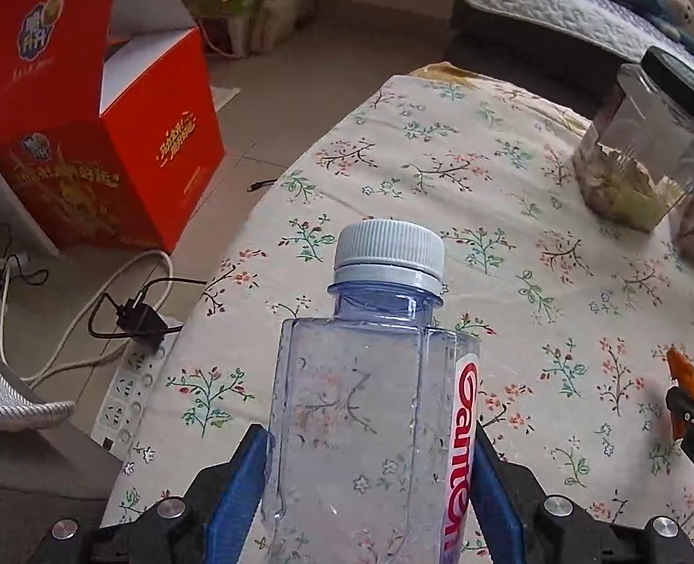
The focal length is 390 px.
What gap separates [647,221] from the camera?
0.292 meters

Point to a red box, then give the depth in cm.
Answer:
(102, 127), 35.8 cm

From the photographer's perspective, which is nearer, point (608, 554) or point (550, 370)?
point (608, 554)

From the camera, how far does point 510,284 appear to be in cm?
26.0

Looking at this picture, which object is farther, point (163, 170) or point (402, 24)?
point (402, 24)

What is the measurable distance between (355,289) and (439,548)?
0.229 feet

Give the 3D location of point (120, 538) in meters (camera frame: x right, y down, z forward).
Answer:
(-0.051, 0.054, 0.061)

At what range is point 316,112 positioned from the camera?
78.9 cm

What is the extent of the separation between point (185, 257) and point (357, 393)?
1.843ft

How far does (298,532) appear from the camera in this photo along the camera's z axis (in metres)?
0.080

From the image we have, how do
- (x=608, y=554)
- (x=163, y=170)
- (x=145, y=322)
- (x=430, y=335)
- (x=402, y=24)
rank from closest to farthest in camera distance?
(x=608, y=554) → (x=430, y=335) → (x=145, y=322) → (x=163, y=170) → (x=402, y=24)

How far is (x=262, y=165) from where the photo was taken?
27.32 inches

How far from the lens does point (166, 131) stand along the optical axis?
0.493 meters

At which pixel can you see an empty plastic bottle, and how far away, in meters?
(365, 455), 0.083 meters

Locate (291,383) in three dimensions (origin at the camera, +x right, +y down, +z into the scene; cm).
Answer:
(-1.4, 2.5, 9.4)

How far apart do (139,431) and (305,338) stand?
174 mm

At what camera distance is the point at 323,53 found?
3.123ft

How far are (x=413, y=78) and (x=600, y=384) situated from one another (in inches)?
14.33

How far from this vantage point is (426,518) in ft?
0.256
